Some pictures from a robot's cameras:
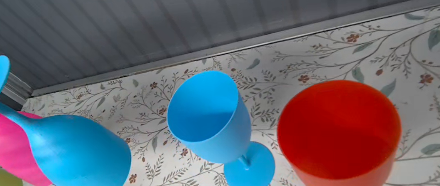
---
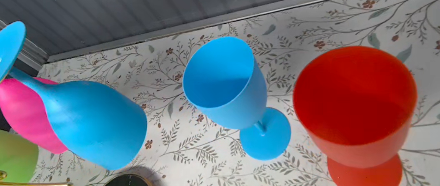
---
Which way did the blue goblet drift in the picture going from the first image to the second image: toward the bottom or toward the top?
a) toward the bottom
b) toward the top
b
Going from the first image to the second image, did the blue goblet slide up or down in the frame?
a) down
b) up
b
